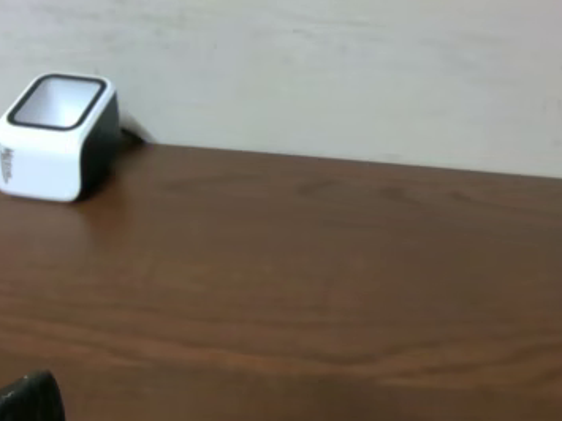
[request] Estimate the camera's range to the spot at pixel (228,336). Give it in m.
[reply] 0.348 meters
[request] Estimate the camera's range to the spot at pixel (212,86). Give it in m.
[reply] 0.595 meters
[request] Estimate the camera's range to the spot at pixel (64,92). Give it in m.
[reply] 0.509 meters
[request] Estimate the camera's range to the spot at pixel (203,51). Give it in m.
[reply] 0.578 meters
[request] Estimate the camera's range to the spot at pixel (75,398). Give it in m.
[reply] 0.299 meters
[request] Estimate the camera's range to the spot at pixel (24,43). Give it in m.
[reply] 0.586 meters
